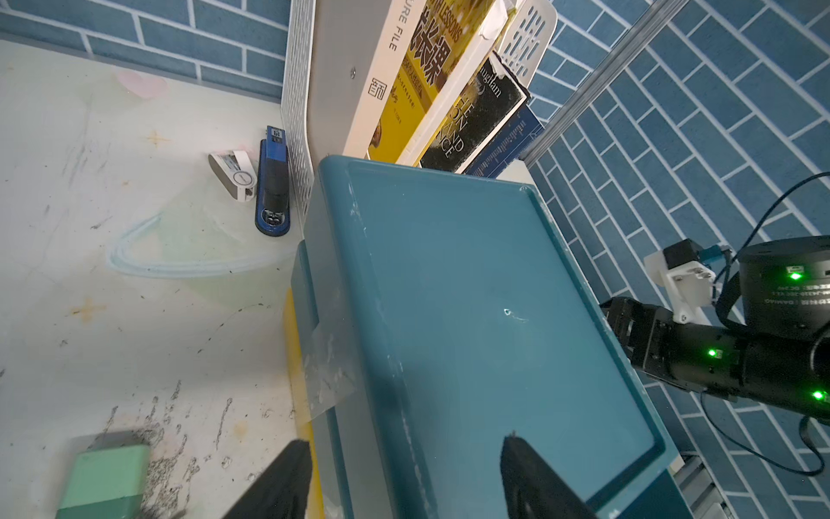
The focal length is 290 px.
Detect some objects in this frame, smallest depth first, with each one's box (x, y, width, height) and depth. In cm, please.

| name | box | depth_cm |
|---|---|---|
| green block | [56, 445, 94, 74] | 21.4 |
| yellow book | [368, 0, 140, 165] | 31.1 |
| blue stapler | [255, 126, 35, 110] | 37.4 |
| black book | [420, 52, 108, 121] | 38.8 |
| white plastic basket | [281, 0, 35, 231] | 39.8 |
| white plastic basket | [497, 0, 61, 87] | 44.7 |
| dark blue book | [463, 104, 80, 74] | 45.2 |

